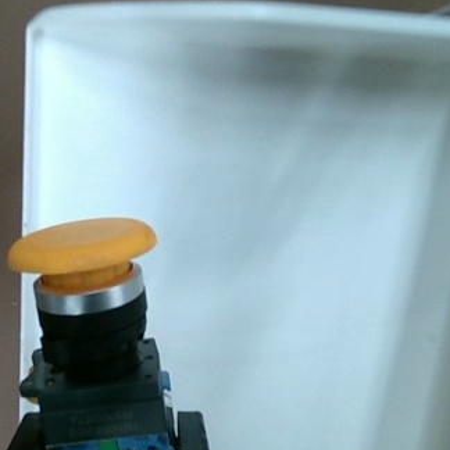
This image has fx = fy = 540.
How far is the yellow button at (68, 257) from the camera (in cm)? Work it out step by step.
Physical size ≈ 4.0 cm
Edges: (13, 267), (154, 244)
Apparent size = √((154 − 13)² + (267 − 244)²) = 143 px
Depth = focal length × physical size / apparent size = 540 × 4.0 / 143 = 15.1 cm
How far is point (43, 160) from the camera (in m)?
0.23
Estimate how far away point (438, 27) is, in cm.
18.9
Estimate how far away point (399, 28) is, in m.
0.19
